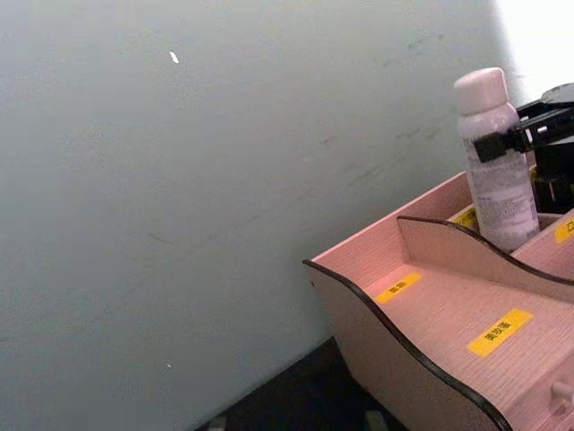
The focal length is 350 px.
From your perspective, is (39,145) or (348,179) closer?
(39,145)

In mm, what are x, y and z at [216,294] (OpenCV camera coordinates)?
(-79, 93, 389)

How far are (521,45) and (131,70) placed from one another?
1.604 feet

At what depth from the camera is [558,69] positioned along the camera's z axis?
1.638 feet

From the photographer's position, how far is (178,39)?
0.33 metres

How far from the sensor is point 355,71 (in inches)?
15.60

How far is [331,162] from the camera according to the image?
407 mm

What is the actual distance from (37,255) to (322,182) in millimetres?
293

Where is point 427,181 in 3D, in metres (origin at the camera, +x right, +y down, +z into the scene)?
(0.181, -0.037, 0.459)

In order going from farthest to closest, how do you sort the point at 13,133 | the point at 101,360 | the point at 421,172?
the point at 421,172, the point at 101,360, the point at 13,133

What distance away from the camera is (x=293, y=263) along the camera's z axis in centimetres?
41.5

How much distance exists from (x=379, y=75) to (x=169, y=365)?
40.4 cm

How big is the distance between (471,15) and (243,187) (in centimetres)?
35.5

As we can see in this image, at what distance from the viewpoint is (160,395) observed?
38.9cm

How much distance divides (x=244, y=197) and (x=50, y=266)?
0.19 metres

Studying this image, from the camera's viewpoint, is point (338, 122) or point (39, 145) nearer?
point (39, 145)

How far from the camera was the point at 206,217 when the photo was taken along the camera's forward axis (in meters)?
0.37

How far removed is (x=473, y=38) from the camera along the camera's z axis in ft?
1.45

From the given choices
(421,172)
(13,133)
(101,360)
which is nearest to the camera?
(13,133)

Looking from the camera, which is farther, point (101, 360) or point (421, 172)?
point (421, 172)

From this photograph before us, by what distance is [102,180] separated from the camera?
0.33 meters

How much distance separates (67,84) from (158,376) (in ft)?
1.00

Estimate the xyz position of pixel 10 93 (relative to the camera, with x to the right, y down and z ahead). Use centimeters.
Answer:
(-23.4, -9.8, 29.4)
